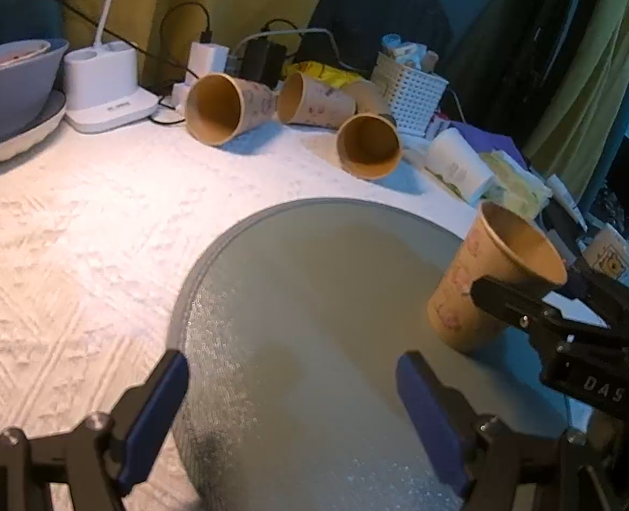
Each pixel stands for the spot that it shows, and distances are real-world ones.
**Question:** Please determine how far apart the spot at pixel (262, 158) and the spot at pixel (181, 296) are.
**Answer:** Approx. 193 mm

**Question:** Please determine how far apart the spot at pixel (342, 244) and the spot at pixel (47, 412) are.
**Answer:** Approx. 221 mm

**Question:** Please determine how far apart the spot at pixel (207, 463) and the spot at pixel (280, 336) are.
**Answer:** Approx. 79 mm

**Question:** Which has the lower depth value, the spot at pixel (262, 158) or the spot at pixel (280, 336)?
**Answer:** The spot at pixel (280, 336)

